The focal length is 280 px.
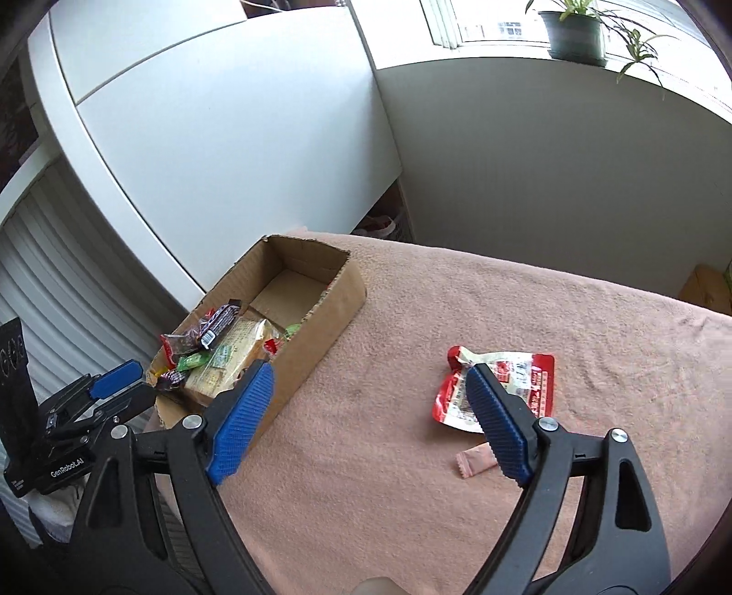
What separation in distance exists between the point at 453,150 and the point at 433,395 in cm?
63.7

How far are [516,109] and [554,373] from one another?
57.5cm

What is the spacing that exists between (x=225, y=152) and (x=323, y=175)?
22.6 centimetres

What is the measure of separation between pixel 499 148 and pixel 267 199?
0.541 m

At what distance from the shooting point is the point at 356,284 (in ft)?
0.955

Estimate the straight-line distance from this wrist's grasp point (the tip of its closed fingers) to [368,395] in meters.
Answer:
0.128

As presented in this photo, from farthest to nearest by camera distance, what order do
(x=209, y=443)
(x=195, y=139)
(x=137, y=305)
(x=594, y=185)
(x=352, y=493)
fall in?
(x=594, y=185), (x=137, y=305), (x=195, y=139), (x=352, y=493), (x=209, y=443)

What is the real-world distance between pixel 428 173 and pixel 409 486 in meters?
0.754

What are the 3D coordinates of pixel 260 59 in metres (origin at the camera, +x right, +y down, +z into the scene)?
(-0.181, -0.391, 0.334)

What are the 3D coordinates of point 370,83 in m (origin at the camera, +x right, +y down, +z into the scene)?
(0.008, -0.517, 0.573)

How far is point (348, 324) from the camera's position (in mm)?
306

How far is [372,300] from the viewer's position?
316 mm

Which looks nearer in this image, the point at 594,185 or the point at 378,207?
the point at 594,185

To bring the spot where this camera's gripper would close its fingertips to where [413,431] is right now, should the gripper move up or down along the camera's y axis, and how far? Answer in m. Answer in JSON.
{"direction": "down", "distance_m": 0.081}

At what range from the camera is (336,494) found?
186 mm

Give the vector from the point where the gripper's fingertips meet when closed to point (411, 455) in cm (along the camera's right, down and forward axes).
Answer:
(3.5, 9.6, 6.6)

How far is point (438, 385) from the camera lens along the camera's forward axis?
230 millimetres

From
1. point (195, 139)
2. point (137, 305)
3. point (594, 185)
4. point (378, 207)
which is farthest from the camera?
point (378, 207)

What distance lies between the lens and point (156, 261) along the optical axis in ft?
0.980

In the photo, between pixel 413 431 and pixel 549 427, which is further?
pixel 413 431

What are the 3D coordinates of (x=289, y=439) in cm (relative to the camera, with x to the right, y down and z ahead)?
(-7.2, 14.0, 22.9)

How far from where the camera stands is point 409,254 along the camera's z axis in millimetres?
344

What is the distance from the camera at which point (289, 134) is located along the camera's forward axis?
441mm

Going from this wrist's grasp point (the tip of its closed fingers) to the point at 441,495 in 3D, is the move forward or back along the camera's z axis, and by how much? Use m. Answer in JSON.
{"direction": "forward", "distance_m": 0.036}

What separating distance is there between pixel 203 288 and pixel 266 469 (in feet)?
0.932

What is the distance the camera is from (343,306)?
0.283m

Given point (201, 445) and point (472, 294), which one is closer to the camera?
point (201, 445)
